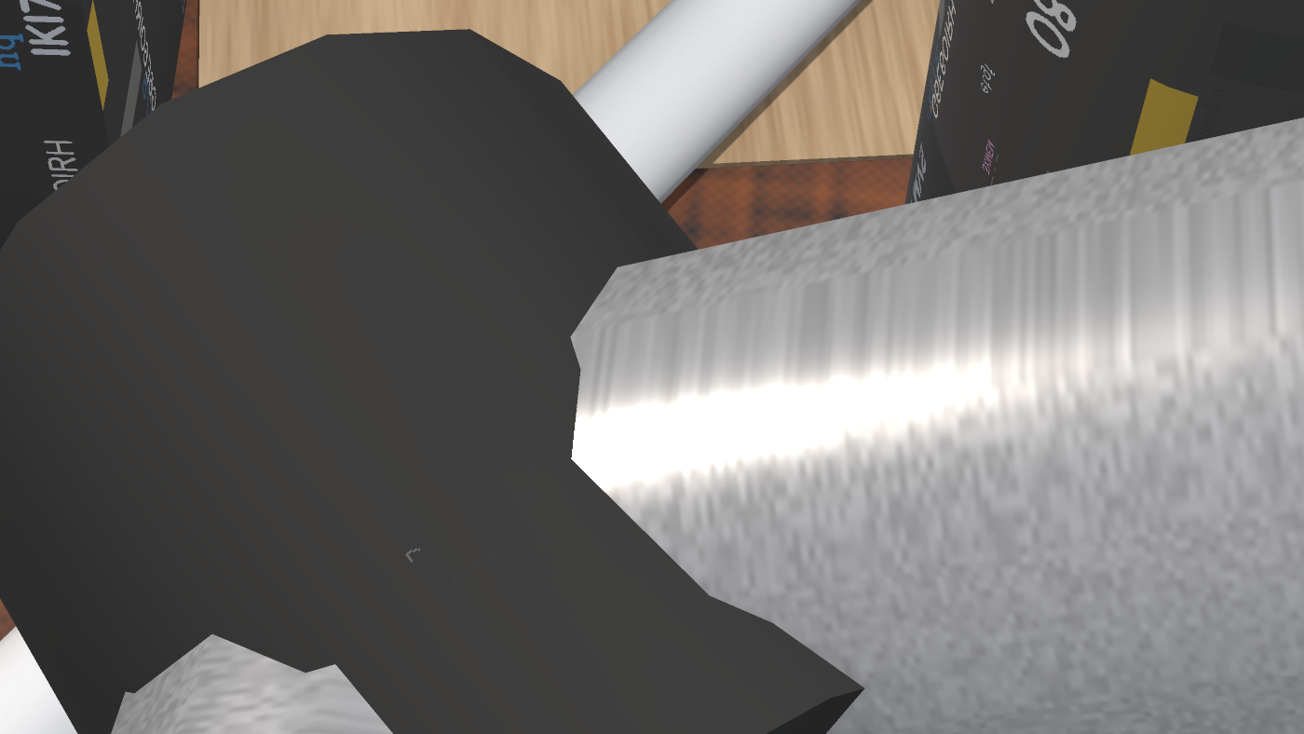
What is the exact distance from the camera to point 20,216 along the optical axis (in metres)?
0.455

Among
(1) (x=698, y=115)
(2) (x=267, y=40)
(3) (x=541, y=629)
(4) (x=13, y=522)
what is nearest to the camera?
(3) (x=541, y=629)

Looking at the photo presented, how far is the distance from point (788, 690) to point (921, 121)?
187 mm

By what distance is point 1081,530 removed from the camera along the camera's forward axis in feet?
0.773

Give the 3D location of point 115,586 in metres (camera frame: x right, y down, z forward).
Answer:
(-0.054, 0.022, 0.271)

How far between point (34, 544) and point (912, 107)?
0.261 m

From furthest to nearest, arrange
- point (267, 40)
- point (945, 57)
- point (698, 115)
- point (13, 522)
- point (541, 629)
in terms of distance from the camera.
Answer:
point (267, 40), point (698, 115), point (945, 57), point (13, 522), point (541, 629)

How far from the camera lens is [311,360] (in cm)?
26.5

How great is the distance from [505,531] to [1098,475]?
5.6 centimetres

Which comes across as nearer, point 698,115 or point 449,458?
point 449,458

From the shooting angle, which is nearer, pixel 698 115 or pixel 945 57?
pixel 945 57

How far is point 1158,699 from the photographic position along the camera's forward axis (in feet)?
0.781

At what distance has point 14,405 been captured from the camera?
0.283 metres

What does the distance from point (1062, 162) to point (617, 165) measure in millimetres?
87

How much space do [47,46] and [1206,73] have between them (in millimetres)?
184

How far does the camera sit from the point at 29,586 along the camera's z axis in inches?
11.29

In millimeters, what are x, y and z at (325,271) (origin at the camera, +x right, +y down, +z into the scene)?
(-33, -10, 271)

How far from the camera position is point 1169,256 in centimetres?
24.1

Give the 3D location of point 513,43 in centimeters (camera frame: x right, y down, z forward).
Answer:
(-2.6, -6.2, 51.3)

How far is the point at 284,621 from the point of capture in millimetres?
256

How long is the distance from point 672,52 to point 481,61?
0.182 m

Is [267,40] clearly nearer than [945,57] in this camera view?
No

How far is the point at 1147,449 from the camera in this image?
9.22 inches
